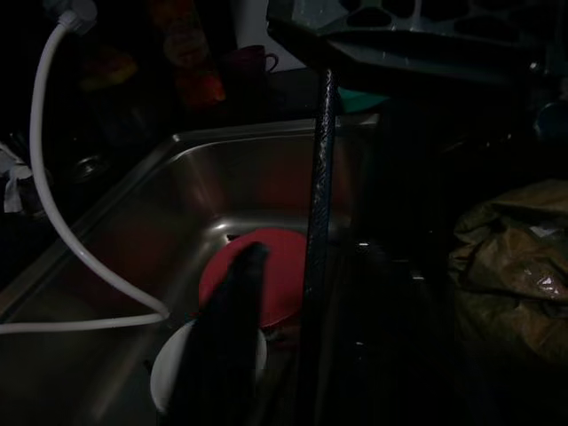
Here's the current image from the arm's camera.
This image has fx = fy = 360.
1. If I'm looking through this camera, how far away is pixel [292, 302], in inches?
21.0 inches
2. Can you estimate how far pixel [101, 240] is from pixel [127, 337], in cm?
14.5 centimeters
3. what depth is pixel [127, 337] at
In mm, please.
511 millimeters
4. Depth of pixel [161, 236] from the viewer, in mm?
589 millimeters
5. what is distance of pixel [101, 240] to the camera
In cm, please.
49.0 centimeters
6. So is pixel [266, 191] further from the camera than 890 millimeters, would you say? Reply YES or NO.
NO
